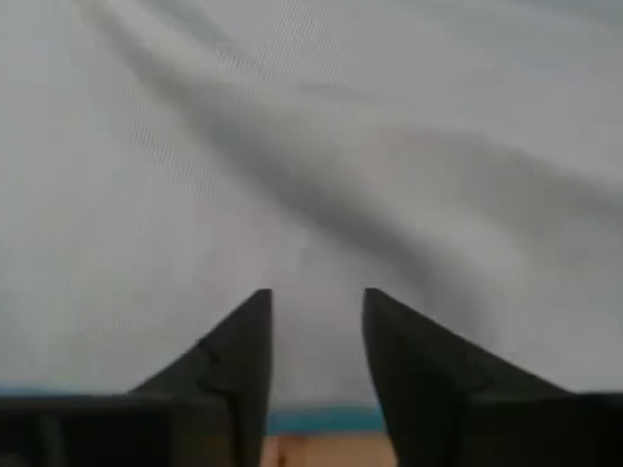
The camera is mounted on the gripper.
[request] how far is point (210, 289) from point (342, 96) in real life
[reply] ~3.4 inches
[request] If you measured straight from point (598, 271) to point (386, 409) with a ruler, what would you get?
[reply] The distance is about 4.1 inches.
[request] How far apart, point to point, are point (131, 289) and point (425, 119)?
[reply] Somewhere around 4.7 inches.
[request] How far is point (436, 169) from me, looking through this camera?
[reply] It's roughly 6.1 inches from the lens.
[request] Relative to point (210, 289), how far back does point (342, 96) sit?
[reply] About 1.3 inches further away.
[request] Is point (386, 409) in front of point (131, 289), as seen from the camera?
[reply] yes
[request] What's the z-distance of point (598, 271) from the camera?
[reply] The depth is 5.9 inches.
